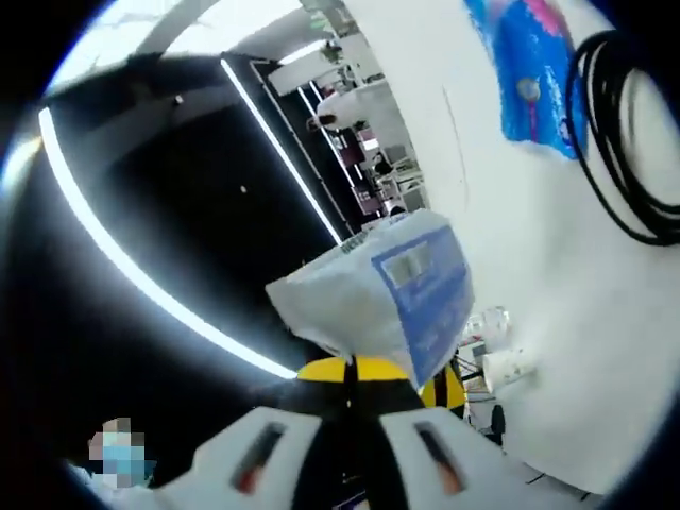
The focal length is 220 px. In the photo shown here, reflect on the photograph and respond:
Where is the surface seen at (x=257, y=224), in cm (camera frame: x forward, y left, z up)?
(277.3, 123.2, 44.9)

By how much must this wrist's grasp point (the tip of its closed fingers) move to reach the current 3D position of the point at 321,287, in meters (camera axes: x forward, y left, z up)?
(-0.019, 0.025, 0.041)

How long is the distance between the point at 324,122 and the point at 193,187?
1626 millimetres

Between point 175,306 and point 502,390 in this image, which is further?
point 175,306

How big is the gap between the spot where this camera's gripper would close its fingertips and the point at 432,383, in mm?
90

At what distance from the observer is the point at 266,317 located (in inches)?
101.33

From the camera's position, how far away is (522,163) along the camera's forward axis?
0.174 m

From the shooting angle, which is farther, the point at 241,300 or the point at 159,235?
the point at 241,300

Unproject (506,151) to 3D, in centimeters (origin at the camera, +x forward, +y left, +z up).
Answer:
(19.7, -18.9, 13.0)

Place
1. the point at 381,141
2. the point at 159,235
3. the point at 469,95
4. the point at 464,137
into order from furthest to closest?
the point at 159,235 > the point at 381,141 > the point at 464,137 > the point at 469,95

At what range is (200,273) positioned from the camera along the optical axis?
73.74 inches

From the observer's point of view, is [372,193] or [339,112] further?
[372,193]

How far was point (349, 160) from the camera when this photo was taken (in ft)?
10.671

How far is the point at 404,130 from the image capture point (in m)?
1.144

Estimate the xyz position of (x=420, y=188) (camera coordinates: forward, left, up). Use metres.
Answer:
(2.755, -0.931, 0.926)

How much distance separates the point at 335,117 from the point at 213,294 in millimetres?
2301

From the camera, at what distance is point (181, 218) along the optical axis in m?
1.747

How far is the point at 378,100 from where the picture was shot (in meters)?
1.022

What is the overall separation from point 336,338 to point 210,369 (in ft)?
7.688

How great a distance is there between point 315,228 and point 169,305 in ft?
9.932

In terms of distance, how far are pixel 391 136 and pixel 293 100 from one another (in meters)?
5.023

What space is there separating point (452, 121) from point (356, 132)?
3.061 m

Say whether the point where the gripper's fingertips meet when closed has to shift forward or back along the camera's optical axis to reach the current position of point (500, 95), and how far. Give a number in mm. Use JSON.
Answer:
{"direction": "back", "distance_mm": 19}

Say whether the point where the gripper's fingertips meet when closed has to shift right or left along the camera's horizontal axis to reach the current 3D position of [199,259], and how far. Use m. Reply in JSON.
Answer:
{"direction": "left", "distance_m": 1.542}

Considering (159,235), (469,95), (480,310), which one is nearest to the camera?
(469,95)

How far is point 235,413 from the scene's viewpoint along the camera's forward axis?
174.8cm

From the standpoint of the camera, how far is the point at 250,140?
9.176 feet
